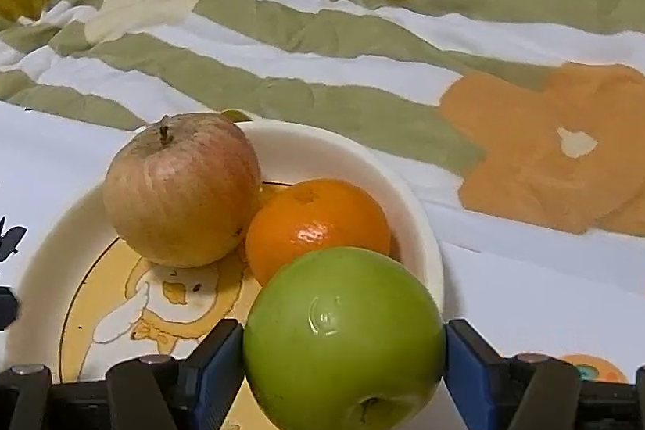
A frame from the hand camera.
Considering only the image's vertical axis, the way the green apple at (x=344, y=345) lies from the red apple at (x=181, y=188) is down.
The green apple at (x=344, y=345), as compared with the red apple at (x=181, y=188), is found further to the right in the image.
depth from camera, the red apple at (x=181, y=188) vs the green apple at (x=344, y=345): farther
